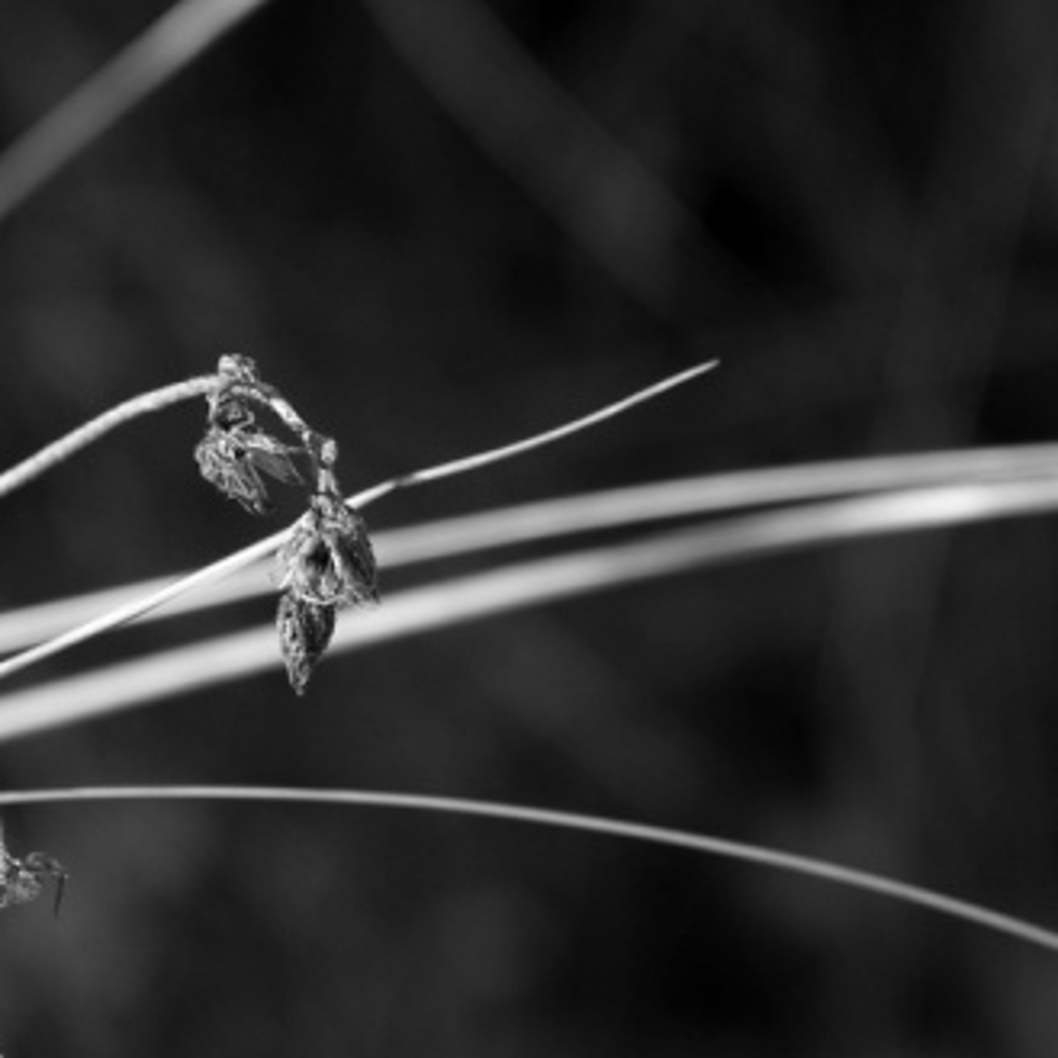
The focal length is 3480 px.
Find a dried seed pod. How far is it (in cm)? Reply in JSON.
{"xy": [1, 882], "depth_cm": 16.6}
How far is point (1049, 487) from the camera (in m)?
0.215
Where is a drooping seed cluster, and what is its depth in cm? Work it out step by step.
Location: (313, 538)
Endpoints: (229, 355), (332, 635)
Span in pixels = √((332 - 229)² + (635 - 355)²) = 298 px
Actual span ≈ 1.4 cm
Depth = focal length · actual span / span in pixels = 3480 · 1.4 / 298 = 16.3 cm
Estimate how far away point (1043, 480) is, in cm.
21.6
